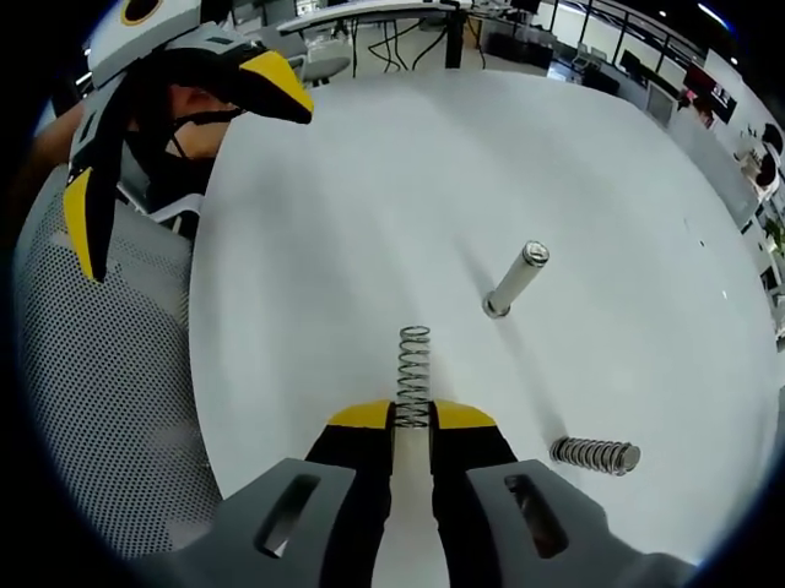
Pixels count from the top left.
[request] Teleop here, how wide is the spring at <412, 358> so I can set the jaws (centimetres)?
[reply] 1.6 centimeters
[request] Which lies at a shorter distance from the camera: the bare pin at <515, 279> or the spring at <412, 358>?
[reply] the bare pin
